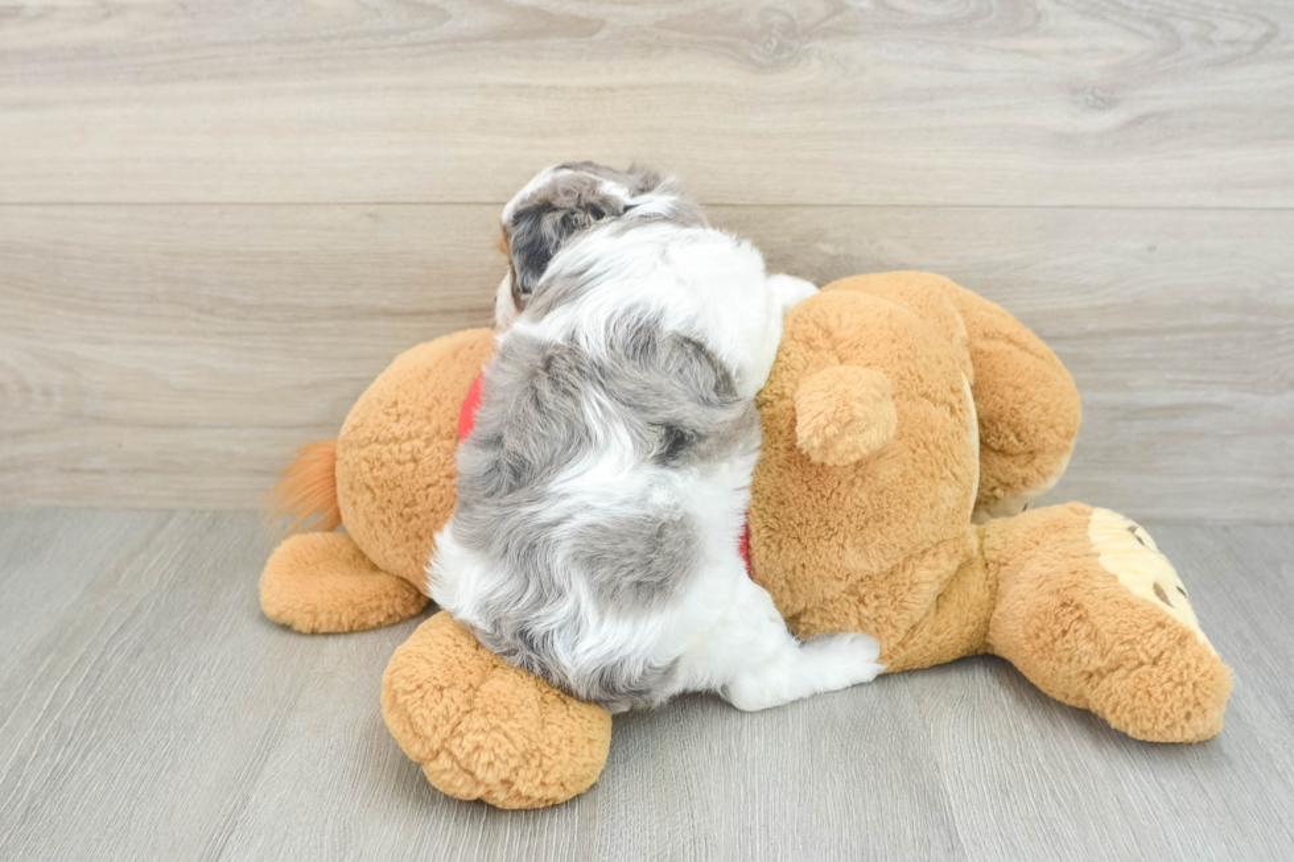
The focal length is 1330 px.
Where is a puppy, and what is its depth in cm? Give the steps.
Position in the image: (626, 456)
Opposite edges: (598, 166), (650, 705)
Apparent size = √((650 - 598)² + (705 - 166)²) = 542 px
Actual size ≈ 23.9 cm
Distance from the camera = focal length · actual size / apparent size = 1330 · 23.9 / 542 = 58.6 cm
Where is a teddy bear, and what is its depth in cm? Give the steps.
Position in the image: (821, 536)
Opposite edges: (267, 563), (1145, 530)
Apparent size = √((1145 - 267)² + (563 - 530)²) = 879 px
Actual size ≈ 42.0 cm
Distance from the camera = focal length · actual size / apparent size = 1330 · 42.0 / 879 = 63.5 cm
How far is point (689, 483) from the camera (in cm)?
58.0
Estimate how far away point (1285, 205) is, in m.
0.737
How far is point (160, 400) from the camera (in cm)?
82.5
